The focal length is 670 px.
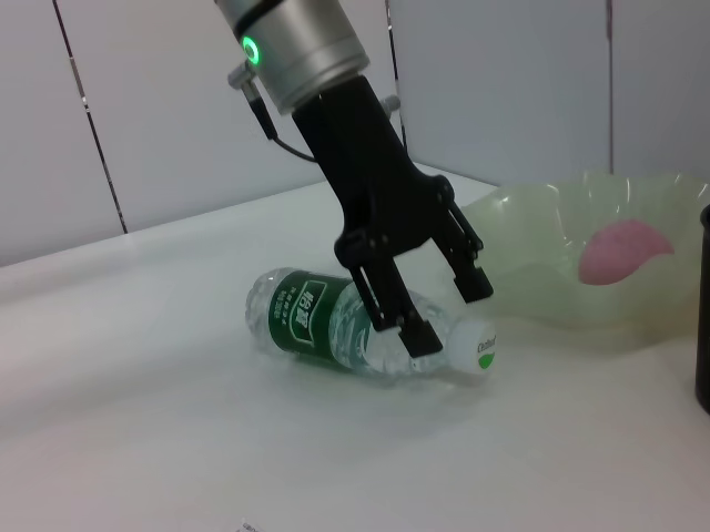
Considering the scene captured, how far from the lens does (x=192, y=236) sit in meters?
0.798

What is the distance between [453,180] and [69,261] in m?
0.471

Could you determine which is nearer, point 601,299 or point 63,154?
point 601,299

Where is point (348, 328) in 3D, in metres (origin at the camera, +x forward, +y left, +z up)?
(0.425, 0.009, -0.039)

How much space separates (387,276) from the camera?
13.42 inches

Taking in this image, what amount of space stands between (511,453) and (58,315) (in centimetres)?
45.9

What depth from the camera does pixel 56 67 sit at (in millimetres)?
766

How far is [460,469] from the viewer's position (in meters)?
0.349

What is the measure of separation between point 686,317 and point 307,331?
251 millimetres

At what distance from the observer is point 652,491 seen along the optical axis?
31.5 cm

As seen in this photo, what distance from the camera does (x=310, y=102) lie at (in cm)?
33.8

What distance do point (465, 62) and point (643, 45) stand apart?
0.865ft

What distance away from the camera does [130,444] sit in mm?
417

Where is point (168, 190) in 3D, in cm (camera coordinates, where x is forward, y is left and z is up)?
(86.5, 24.9, 10.0)

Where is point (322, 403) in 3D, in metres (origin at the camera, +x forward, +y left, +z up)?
(0.426, 0.025, -0.086)

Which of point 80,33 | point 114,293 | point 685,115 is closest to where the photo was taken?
point 685,115

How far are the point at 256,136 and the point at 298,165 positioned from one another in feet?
0.239

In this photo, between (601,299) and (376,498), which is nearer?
(376,498)

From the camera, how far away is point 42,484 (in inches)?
15.44

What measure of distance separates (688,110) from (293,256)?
0.376m

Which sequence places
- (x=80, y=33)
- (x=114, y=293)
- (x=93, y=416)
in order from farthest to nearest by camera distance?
1. (x=80, y=33)
2. (x=114, y=293)
3. (x=93, y=416)

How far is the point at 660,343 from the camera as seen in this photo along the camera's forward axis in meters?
0.430
